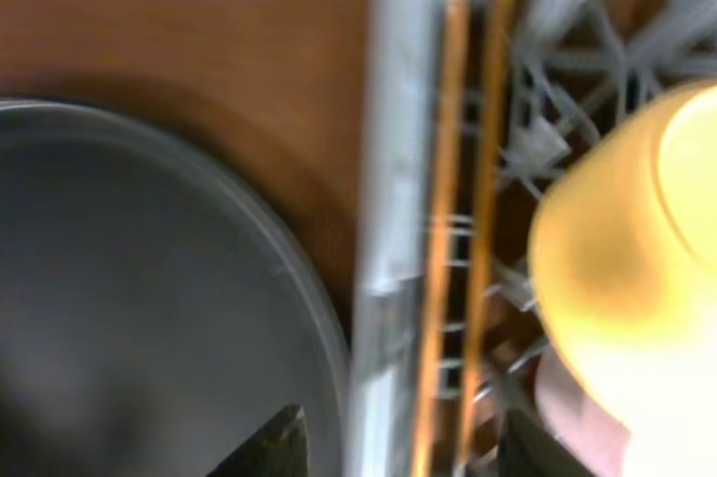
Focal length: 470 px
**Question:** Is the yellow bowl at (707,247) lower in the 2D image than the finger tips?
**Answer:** No.

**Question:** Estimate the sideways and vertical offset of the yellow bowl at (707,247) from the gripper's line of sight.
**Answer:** 7.1 cm right, 2.9 cm up.

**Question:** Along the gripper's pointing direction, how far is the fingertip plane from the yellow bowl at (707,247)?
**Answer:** Approximately 2.8 cm.

